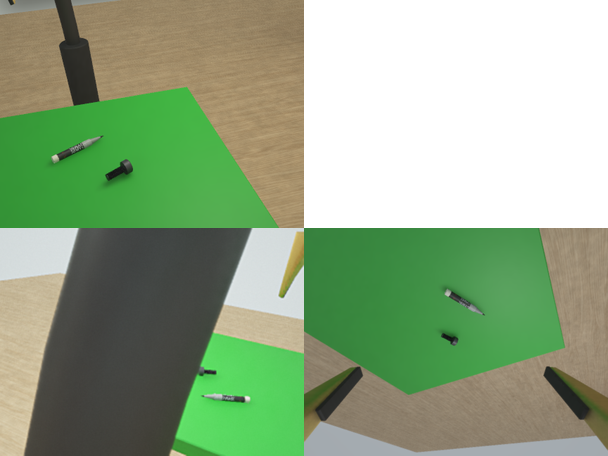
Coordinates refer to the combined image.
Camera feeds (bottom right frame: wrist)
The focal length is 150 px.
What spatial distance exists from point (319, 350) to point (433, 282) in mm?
2111

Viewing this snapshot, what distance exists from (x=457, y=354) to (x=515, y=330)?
0.560 ft

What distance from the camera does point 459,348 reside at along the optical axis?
433 millimetres

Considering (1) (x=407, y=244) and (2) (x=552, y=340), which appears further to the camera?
(2) (x=552, y=340)

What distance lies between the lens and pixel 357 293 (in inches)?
13.03

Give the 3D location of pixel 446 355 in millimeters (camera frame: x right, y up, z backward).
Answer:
(-29, -39, -457)

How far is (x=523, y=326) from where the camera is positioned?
0.37m

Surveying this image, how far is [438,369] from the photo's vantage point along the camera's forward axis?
0.51m

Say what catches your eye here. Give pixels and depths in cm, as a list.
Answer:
- marker (462, 302): 31.9 cm
- bolt (450, 338): 39.0 cm

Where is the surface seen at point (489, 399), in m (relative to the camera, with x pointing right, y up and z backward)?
(0.508, -0.883, -2.382)

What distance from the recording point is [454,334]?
39.8 centimetres

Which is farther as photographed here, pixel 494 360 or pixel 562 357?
pixel 562 357

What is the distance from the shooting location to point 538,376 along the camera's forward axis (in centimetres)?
190.8

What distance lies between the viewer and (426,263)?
0.28 metres

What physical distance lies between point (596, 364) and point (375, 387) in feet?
9.31

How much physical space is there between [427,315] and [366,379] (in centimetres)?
221.2

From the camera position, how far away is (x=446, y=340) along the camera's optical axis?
0.41 meters

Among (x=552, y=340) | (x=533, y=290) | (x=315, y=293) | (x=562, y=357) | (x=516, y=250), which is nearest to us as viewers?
(x=516, y=250)
